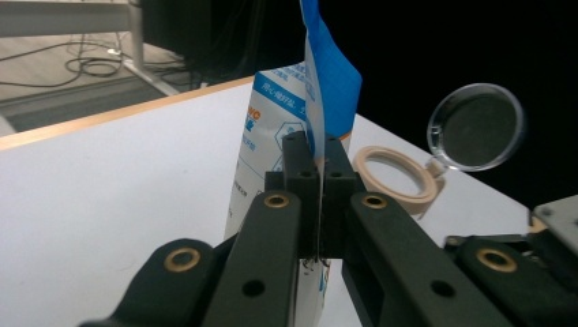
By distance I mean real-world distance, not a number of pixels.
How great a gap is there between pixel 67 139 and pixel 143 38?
1.861m

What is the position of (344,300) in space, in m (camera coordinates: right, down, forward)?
(0.050, 0.122, 0.261)

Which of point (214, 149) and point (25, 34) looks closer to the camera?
point (214, 149)

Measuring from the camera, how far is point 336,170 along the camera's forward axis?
0.297 feet

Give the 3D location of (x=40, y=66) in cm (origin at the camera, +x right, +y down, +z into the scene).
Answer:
(-137.9, -54.0, 163.1)

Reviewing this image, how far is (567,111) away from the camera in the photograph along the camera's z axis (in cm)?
77.9

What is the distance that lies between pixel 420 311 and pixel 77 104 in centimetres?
178.7

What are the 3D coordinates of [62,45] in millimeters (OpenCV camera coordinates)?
(-1449, -755, 1880)

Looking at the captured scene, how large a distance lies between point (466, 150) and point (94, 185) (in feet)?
1.192

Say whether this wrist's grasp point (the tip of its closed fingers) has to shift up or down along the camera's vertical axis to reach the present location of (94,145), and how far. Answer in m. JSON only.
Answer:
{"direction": "up", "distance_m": 0.027}

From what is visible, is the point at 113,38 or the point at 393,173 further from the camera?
the point at 113,38

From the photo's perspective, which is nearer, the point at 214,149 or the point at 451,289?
the point at 451,289

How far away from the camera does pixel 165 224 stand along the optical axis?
278 millimetres

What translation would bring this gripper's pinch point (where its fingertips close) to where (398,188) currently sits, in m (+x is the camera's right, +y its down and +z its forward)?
(0.093, 0.017, 0.162)

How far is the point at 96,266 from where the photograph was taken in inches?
9.11

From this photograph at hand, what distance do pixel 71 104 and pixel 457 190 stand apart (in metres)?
1.680

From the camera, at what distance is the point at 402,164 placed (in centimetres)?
29.7

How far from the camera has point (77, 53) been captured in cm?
184.0

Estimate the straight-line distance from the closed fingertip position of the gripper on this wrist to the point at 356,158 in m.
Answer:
0.171

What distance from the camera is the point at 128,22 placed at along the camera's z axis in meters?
1.658

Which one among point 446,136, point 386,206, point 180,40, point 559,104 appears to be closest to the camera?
point 386,206

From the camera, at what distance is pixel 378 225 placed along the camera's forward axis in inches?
2.68

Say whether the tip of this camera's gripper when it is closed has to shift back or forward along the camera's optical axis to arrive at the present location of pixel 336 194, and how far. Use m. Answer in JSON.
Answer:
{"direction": "back", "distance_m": 0.026}

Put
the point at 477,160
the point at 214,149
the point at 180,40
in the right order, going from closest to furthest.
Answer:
the point at 477,160, the point at 214,149, the point at 180,40

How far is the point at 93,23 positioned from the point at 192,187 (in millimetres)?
1667

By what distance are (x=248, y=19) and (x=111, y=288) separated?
1.571m

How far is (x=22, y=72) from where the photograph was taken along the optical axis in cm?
154.3
